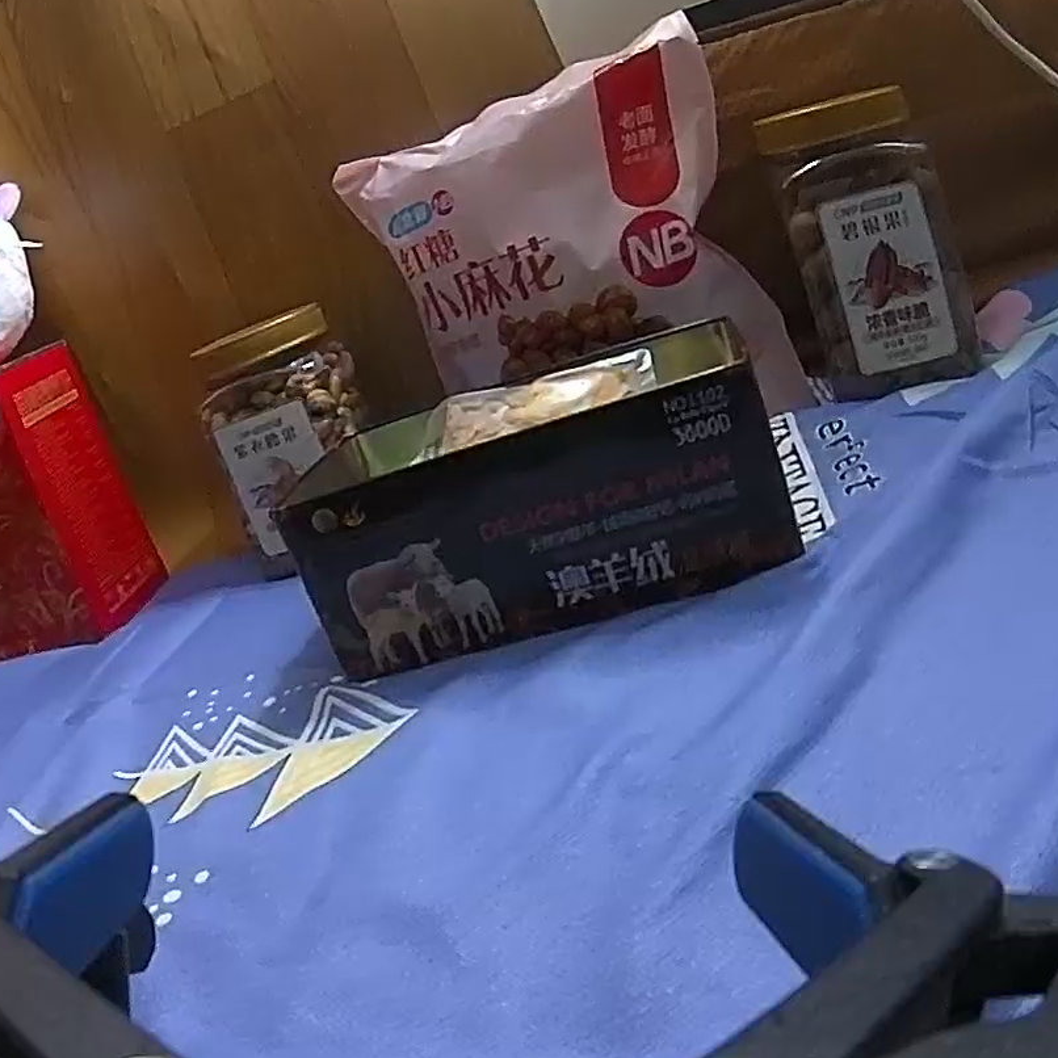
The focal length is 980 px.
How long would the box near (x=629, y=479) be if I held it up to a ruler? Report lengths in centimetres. 20.2cm end to end.
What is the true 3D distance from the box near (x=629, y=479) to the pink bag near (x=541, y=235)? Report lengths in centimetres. They're about 23.0cm apart.
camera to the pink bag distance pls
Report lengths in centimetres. It's roughly 53.9cm from the lens.
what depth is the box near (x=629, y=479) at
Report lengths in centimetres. It's about 37.2cm away.
